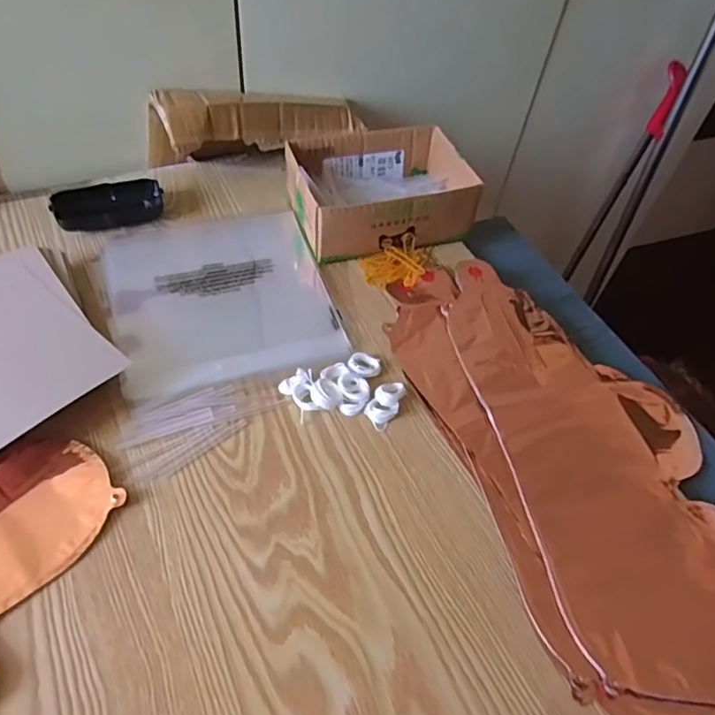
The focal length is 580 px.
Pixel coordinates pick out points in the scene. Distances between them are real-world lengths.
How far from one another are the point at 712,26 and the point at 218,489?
1007mm

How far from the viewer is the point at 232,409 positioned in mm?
487

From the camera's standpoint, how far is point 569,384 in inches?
20.67

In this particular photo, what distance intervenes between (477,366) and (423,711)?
28.7 centimetres

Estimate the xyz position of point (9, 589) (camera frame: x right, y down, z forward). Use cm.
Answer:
(-23.6, 15.7, 38.5)

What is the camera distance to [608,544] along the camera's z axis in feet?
1.526

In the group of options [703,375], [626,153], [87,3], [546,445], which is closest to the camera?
[546,445]

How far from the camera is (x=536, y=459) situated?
0.503 meters

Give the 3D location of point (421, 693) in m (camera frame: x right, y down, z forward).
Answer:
(0.041, 0.218, 0.370)

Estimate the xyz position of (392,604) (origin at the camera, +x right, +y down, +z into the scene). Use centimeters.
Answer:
(2.5, 17.4, 40.3)

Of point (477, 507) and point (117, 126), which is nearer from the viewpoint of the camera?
point (477, 507)

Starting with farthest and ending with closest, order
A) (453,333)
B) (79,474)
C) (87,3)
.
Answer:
(87,3) > (453,333) > (79,474)

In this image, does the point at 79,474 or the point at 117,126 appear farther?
the point at 117,126

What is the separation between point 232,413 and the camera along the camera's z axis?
48.6 cm

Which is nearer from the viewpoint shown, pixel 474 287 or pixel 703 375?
pixel 474 287

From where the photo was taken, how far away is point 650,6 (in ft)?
3.136

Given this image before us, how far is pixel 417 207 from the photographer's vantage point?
0.596 metres

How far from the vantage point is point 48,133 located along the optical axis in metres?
0.668

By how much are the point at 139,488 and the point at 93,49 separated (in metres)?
0.526

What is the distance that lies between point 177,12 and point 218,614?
662 mm

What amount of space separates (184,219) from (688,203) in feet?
5.613

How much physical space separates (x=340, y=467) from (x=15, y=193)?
0.500 m

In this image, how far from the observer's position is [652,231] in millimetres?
1821
